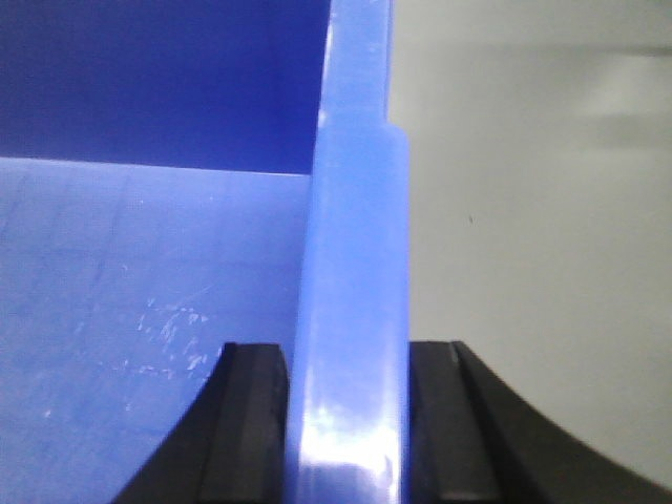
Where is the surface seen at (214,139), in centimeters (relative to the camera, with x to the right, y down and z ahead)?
(-6.0, -4.9, 25.6)

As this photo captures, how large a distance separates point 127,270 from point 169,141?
7.6cm

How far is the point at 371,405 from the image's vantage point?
0.302ft

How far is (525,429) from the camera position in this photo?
8.1 cm

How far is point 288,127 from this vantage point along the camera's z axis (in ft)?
0.852

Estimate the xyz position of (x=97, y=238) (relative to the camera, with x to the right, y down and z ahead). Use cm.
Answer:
(-13.8, 0.0, 30.0)

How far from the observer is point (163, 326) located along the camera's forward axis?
0.857 feet

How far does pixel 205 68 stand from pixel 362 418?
17.4 centimetres

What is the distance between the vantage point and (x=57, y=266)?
295 millimetres

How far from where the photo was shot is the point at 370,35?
13.7 centimetres

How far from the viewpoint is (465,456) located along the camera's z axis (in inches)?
3.21

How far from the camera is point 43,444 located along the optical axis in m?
0.259

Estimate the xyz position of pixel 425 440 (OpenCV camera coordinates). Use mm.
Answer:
(14, 33, 86)

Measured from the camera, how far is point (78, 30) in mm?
221

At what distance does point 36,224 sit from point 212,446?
285 millimetres

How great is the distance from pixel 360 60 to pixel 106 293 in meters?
0.213

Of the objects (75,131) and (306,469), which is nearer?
(306,469)

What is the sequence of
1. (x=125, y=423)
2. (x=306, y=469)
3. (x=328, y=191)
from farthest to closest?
(x=125, y=423)
(x=328, y=191)
(x=306, y=469)

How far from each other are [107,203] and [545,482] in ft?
0.975

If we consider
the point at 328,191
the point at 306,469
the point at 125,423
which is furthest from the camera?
the point at 125,423

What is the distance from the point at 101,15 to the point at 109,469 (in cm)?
20.8

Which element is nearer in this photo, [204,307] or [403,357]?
[403,357]

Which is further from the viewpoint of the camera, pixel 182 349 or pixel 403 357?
pixel 182 349
